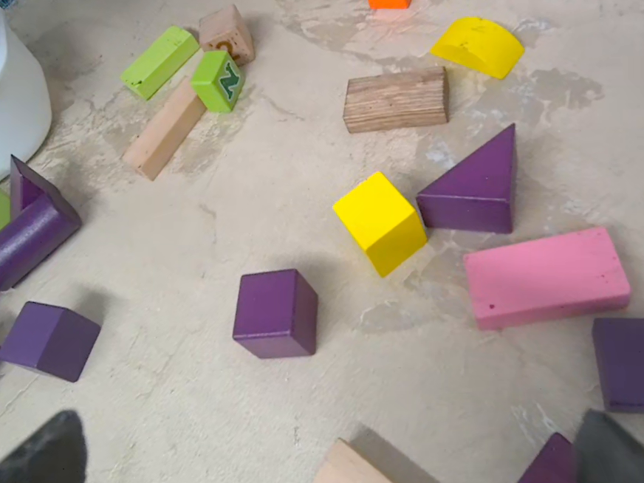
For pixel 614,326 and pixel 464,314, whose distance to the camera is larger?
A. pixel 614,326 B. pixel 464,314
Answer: B. pixel 464,314
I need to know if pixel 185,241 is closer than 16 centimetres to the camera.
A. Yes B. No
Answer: B. No
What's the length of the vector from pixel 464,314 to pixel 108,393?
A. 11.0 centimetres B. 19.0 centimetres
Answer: B. 19.0 centimetres
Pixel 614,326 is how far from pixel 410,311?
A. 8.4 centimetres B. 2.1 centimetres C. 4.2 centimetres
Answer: A. 8.4 centimetres
